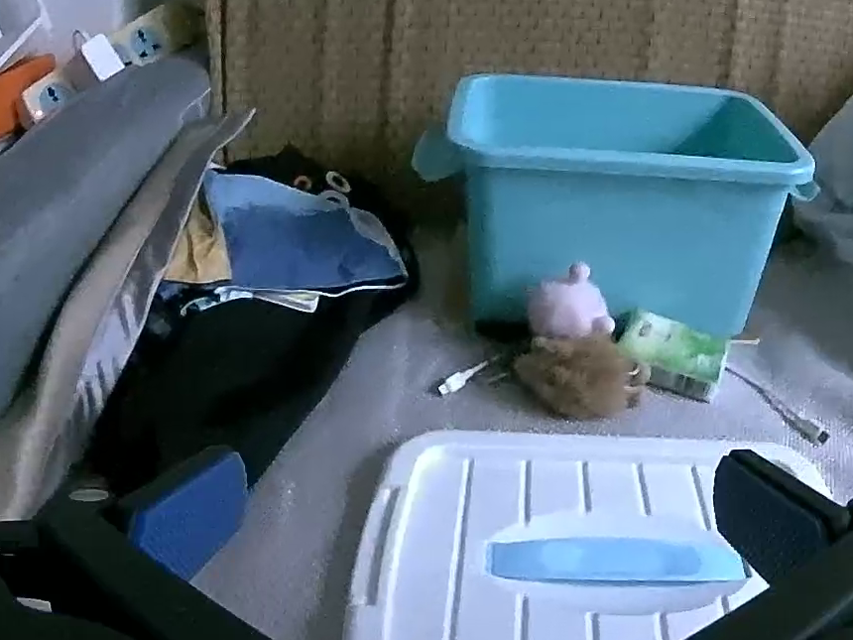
### Does the pink plush at (563, 306) measure wider than 4 inches across?
No.

### is the brown plush at (585, 378) over 7 inches wide
No.

### What depth does the camera see the pink plush at (563, 306) at in inches?
About 19.1 inches.

### Could you work out the distance between the teal storage bin at (657, 186) and the brown plush at (585, 378) in inches?
About 5.3 inches.

